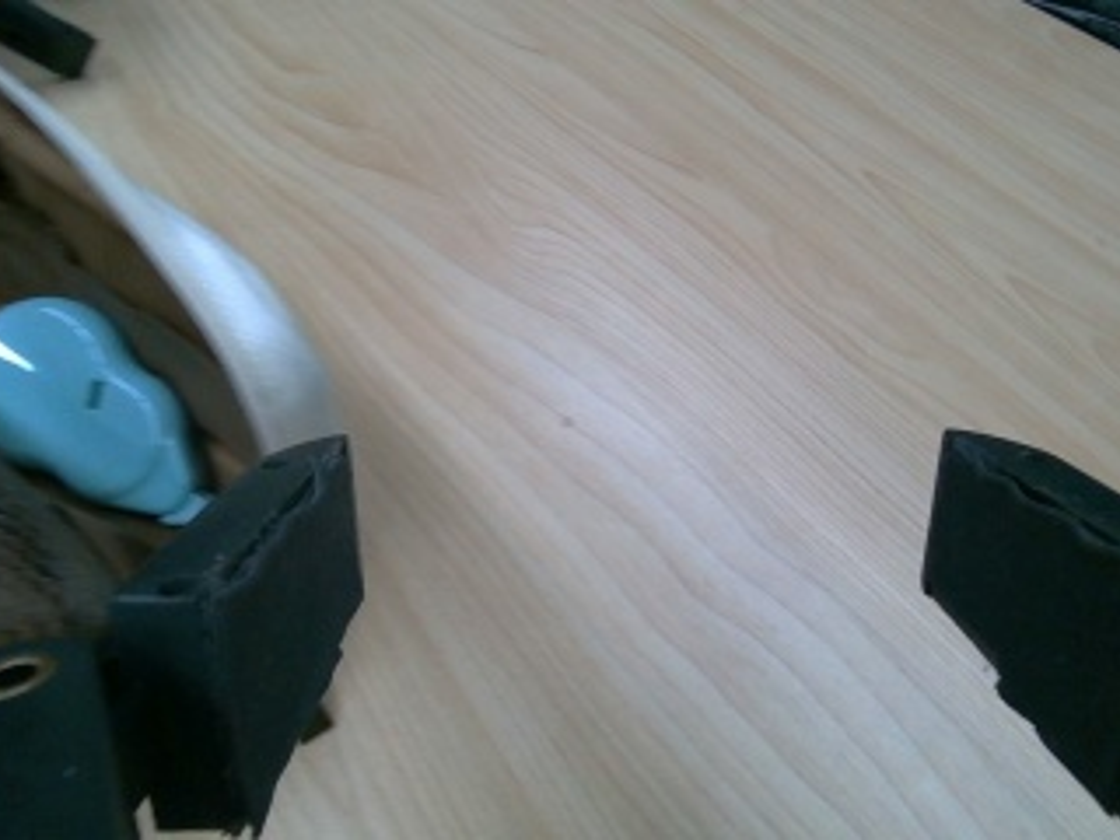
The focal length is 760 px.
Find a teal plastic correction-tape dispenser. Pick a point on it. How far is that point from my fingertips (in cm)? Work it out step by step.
Where the fingertips would meet: pixel (640, 464), depth ~ 11.2 cm
Teal plastic correction-tape dispenser: pixel (78, 414), depth ~ 21.6 cm
Forward = object depth - fingertip depth = 21.6 - 11.2 = 10.4 cm
Right of the fingertips ~ -15.2 cm
Down from the fingertips ~ -0.8 cm
Total distance = sqrt(forward**2 + right**2 + down**2) = sqrt(10.4**2 + (-15.2)**2 + (-0.8)**2) = 18.4 cm
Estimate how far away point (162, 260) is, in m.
0.14
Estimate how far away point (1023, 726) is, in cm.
20.6
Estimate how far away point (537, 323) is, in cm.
27.6
